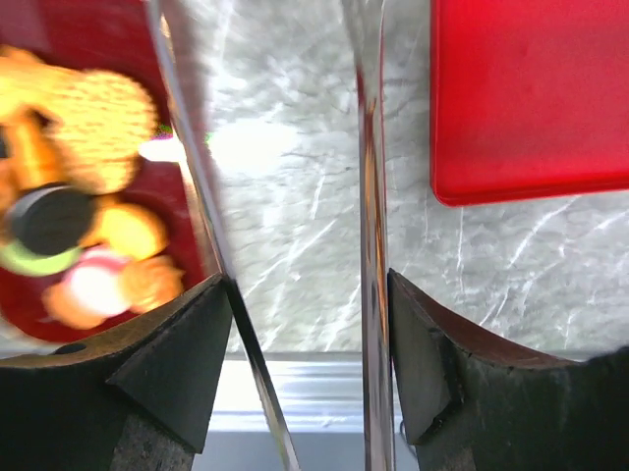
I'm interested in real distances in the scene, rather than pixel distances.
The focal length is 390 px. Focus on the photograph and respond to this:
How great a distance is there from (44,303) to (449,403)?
0.325 meters

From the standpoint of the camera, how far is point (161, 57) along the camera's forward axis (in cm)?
20.9

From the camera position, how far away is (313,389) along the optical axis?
331mm

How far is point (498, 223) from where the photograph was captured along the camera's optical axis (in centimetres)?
24.9

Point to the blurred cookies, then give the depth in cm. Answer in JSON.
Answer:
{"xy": [88, 148], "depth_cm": 21.8}

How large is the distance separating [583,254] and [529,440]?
253mm

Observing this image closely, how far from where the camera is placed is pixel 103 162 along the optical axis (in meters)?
0.224

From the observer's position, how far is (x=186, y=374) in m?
0.102

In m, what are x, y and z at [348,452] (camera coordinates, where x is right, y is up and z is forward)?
(0.026, -0.212, 0.370)

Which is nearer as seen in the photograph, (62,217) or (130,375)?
(130,375)

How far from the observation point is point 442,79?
0.677 feet

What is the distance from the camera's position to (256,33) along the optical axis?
0.203 m

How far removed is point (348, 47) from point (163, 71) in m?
0.102

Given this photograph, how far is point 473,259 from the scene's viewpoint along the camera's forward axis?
263mm

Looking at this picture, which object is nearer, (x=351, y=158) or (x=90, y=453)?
(x=90, y=453)

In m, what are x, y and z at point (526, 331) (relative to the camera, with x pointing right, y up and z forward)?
(0.156, -0.075, 0.291)

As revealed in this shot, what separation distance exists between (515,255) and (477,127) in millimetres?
97

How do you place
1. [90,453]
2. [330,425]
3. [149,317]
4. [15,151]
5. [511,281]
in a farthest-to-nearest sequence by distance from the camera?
[330,425], [511,281], [15,151], [149,317], [90,453]
